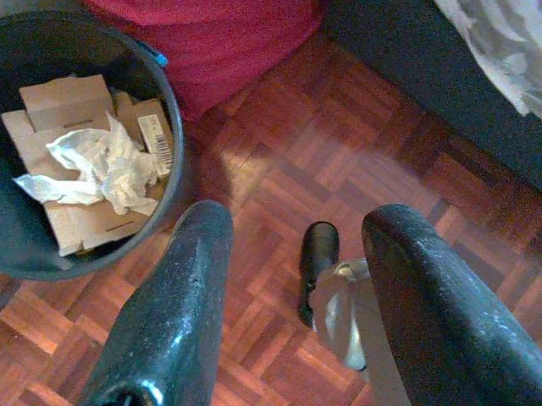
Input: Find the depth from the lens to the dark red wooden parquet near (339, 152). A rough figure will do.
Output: 0.67 metres
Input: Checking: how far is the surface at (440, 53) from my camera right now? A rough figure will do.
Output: 0.51 metres
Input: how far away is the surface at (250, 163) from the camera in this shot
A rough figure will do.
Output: 0.67 metres
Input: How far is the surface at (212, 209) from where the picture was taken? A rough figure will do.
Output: 0.09 metres
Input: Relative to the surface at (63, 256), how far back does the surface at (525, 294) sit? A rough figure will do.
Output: 0.22 metres
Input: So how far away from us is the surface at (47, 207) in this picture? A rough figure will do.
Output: 0.48 metres
